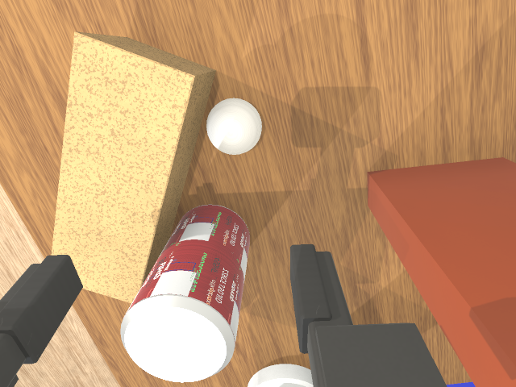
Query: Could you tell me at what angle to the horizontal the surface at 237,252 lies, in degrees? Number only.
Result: 90
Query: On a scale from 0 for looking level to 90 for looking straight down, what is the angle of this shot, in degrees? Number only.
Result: 67
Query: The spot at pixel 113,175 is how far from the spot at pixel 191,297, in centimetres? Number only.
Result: 9
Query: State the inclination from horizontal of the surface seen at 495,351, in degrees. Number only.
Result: 90
